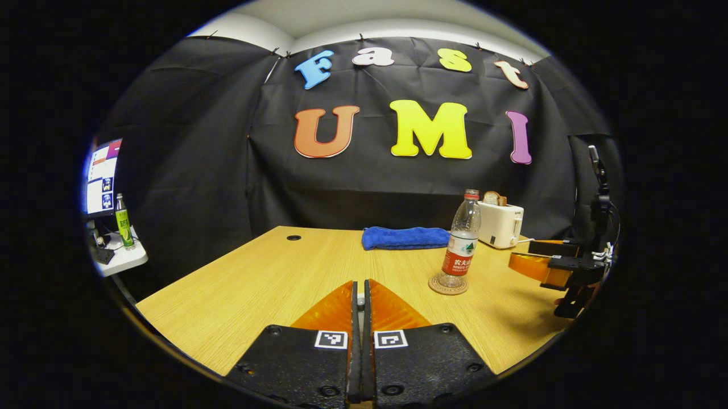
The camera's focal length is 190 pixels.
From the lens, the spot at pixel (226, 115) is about 23 in away.
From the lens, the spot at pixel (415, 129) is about 25 in away.
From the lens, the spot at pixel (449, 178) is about 25 in away.
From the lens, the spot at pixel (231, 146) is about 26 in away.
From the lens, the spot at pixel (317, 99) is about 29 in away.
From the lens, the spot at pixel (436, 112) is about 24 in away.
